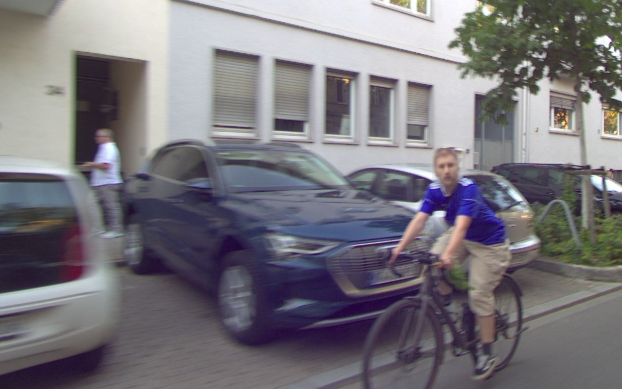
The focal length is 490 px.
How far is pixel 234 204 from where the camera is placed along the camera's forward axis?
14.4ft

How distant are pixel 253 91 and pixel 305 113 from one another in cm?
137

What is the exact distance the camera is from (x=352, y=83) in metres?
12.1

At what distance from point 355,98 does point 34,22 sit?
669 cm

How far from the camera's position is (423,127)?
546 inches

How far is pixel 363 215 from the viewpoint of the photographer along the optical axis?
409 centimetres

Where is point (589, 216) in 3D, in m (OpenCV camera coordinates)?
(4.61, 0.36, 7.74)

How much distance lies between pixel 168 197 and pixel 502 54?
19.0 feet

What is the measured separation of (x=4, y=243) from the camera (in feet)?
10.1

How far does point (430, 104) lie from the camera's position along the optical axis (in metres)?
13.6

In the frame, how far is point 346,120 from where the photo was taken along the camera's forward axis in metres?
12.3

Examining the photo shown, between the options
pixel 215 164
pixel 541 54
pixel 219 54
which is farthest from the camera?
pixel 219 54

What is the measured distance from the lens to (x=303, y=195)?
15.0 feet

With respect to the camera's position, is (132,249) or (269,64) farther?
(269,64)

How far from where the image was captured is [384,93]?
13379 mm

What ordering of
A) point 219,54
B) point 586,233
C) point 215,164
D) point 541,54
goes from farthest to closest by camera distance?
point 219,54 → point 541,54 → point 586,233 → point 215,164

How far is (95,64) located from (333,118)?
6677 millimetres

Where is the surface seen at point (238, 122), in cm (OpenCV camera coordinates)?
(-149, -145, 1050)

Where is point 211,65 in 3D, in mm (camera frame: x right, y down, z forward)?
(-1947, -2462, 9975)

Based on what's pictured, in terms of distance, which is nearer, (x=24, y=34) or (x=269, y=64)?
(x=24, y=34)

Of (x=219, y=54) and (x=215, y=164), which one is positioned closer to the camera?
(x=215, y=164)

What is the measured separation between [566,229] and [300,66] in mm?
6610

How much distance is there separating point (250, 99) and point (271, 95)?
1.53 ft
